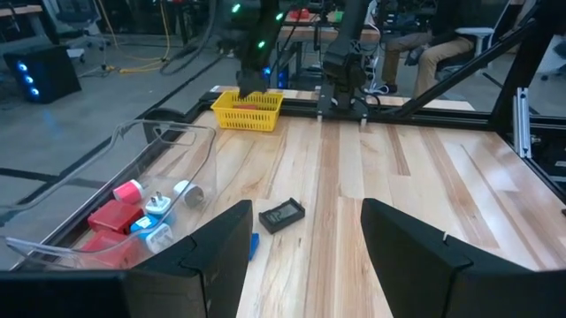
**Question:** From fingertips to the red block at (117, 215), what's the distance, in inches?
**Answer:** roughly 14.9 inches

